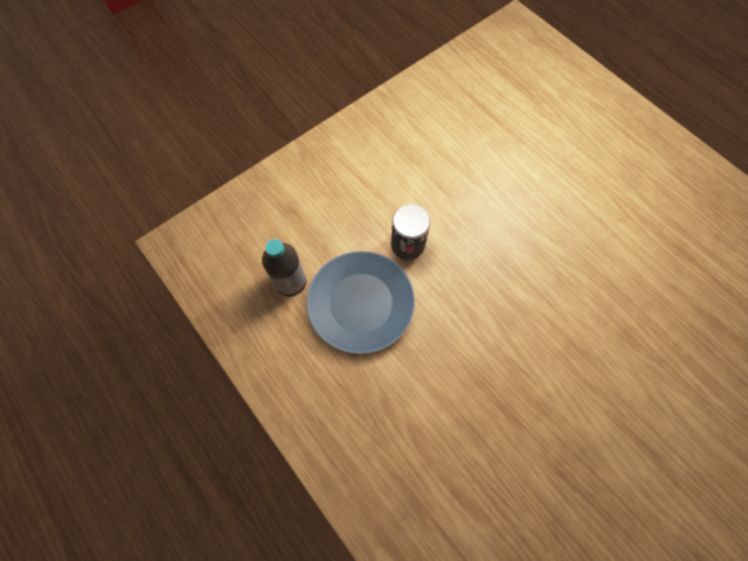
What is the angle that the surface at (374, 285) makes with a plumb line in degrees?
90

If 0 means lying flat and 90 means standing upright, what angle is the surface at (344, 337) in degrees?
20

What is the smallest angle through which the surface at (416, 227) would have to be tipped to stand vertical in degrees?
89

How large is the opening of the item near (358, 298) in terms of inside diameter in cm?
21

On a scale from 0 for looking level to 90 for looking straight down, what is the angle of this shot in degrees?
69

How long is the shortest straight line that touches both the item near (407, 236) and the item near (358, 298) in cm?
2

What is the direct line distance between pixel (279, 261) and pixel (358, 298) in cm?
19

